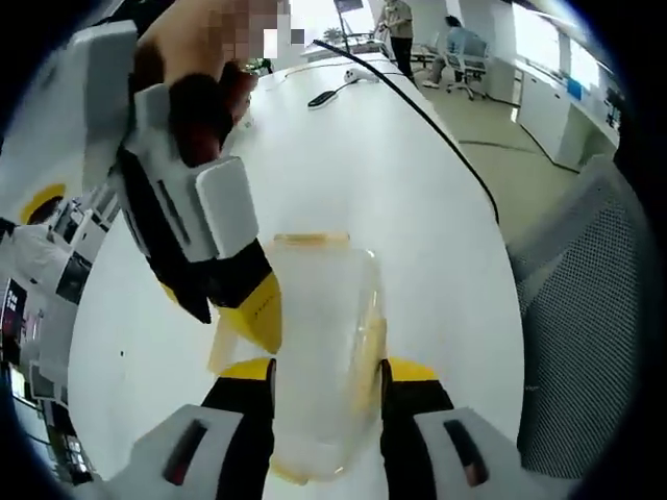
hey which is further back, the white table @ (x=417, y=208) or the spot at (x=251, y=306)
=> white table @ (x=417, y=208)
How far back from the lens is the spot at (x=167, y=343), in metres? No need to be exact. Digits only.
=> 0.24
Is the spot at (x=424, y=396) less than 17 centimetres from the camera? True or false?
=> true
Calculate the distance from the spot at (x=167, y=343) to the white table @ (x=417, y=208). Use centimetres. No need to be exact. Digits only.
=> 39
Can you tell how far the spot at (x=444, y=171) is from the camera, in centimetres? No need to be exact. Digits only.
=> 28
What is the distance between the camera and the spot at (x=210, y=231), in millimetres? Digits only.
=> 63
